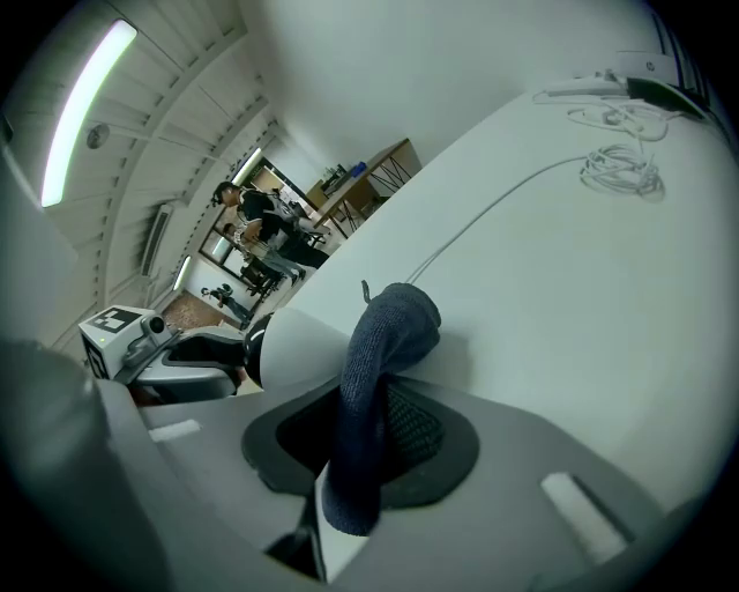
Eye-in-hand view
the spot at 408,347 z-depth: 11.7 cm
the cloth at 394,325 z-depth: 10.5 cm
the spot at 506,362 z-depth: 9.2 cm
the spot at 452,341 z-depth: 12.6 cm
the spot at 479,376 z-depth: 9.9 cm
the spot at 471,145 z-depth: 27.9 cm
